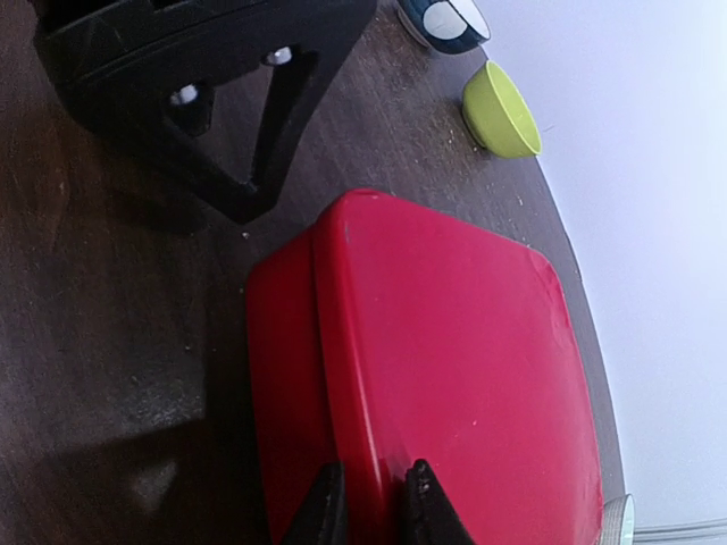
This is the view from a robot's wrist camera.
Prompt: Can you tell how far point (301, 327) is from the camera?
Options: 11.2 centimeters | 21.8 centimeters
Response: 11.2 centimeters

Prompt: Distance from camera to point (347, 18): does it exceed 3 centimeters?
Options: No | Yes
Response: Yes

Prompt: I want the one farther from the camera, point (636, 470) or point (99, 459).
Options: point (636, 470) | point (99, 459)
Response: point (636, 470)

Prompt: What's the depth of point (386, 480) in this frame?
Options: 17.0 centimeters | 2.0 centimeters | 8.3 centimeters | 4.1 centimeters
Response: 8.3 centimeters

